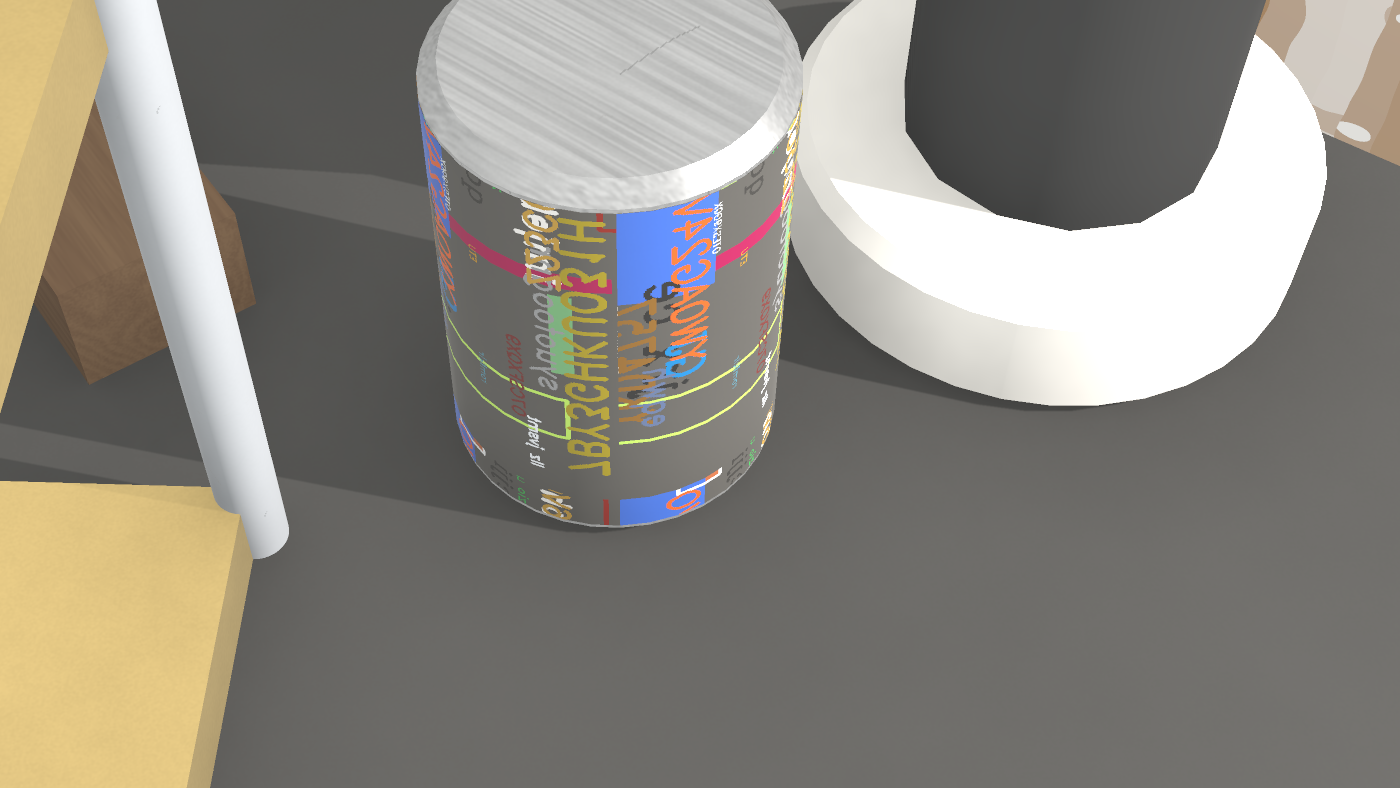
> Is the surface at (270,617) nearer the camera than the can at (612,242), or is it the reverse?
The can at (612,242), it seems.
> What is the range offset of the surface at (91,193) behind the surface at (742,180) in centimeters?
Around 9.3 cm, I think.
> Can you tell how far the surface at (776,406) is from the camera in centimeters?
Roughly 45.9 cm from the viewpoint.
